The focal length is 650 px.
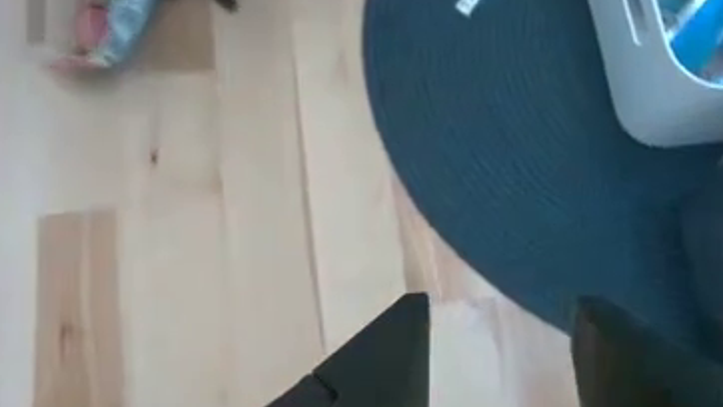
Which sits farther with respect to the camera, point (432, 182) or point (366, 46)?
point (366, 46)

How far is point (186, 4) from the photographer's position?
0.385 metres

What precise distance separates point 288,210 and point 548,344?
14.9cm

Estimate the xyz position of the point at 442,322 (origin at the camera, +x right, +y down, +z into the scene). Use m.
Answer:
(0.041, 0.059, 0.322)

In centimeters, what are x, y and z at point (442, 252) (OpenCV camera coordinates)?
(4.2, 2.5, 33.4)

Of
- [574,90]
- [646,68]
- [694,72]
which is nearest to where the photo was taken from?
[646,68]

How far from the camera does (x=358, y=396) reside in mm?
70

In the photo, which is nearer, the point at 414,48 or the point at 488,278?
the point at 488,278

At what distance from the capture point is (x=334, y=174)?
13.76 inches

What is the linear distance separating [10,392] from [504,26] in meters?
0.315

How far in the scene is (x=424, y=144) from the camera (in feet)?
1.158

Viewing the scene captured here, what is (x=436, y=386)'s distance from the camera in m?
0.311

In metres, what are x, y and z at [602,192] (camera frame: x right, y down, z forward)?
(0.131, -0.006, 0.342)

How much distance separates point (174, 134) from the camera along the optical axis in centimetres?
35.8

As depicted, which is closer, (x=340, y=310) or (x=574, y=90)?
(x=340, y=310)

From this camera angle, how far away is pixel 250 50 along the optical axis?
0.375 metres

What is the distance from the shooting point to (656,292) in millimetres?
323

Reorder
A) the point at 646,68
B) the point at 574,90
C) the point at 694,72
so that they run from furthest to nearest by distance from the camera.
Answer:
1. the point at 574,90
2. the point at 694,72
3. the point at 646,68

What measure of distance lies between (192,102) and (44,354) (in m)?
0.143

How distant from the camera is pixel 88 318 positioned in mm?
326

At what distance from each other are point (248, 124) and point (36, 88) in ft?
0.372

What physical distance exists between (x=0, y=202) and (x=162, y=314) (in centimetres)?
10.2

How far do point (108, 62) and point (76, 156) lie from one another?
0.171ft
